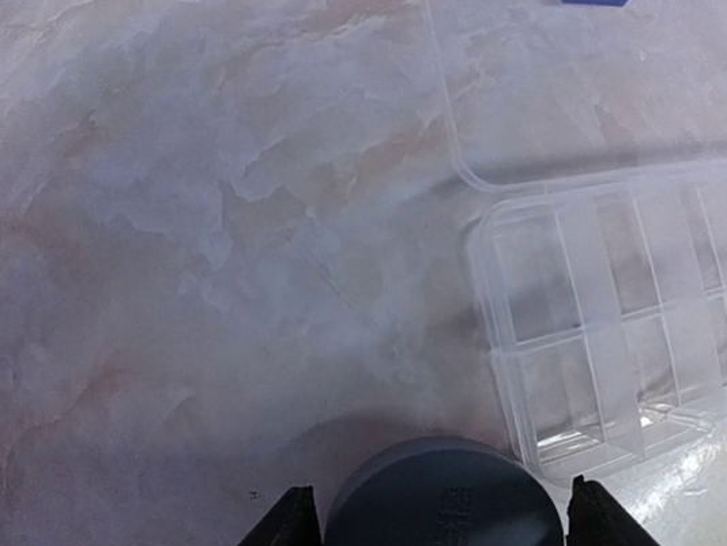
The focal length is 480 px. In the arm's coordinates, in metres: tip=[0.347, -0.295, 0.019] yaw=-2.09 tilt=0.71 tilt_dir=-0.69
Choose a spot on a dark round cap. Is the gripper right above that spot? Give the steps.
Dark round cap: at (449, 520)
Going straight down, the gripper lands at: (442, 508)
Gap right in the picture ≈ 0.000 m
Gap up in the picture ≈ -0.001 m
Picture right, in the arm's axes = (cos(yaw), sin(yaw)) = (cos(-2.09), sin(-2.09)) = (-0.496, -0.868)
Picture up, in the arm's axes = (-sin(yaw), cos(yaw)) = (0.868, -0.496)
Move = gap right × picture right + gap up × picture up = 0.000 × (-0.496, -0.868) + (-0.001) × (0.868, -0.496) = (-0.001, 0.000) m
Goal = tip + move = (0.347, -0.295) + (-0.001, 0.000) = (0.346, -0.295) m
Distance to move = √((-0.001)² + 0.000²) = 0.001 m
Lined up (within 0.02 m)? 0.001 < 0.02, so yes
